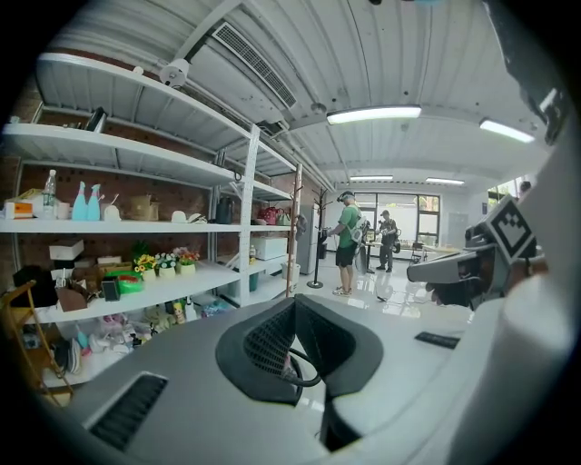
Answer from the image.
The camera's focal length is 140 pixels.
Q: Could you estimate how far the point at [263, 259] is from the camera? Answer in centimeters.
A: 156.4 centimeters from the camera.
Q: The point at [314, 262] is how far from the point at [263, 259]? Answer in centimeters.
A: That's roughly 174.9 centimeters.
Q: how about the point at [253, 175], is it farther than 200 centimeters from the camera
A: no
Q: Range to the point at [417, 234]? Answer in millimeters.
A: Roughly 4198 millimeters.
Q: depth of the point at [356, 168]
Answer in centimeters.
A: The depth is 326.6 centimeters.
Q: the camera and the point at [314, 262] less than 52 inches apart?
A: no
